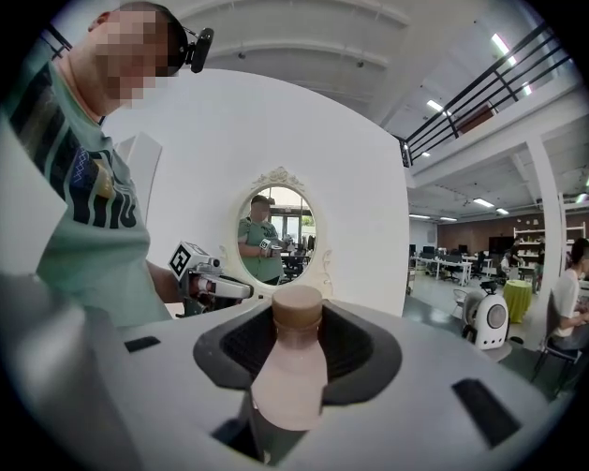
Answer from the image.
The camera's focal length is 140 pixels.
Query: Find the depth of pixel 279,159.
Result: Approximately 77.3 cm
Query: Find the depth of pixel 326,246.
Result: Approximately 76.8 cm
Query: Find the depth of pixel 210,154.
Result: Approximately 75.2 cm
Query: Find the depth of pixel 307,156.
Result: Approximately 78.6 cm
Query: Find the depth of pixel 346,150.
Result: Approximately 80.7 cm
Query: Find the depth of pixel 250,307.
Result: Approximately 9.2 cm
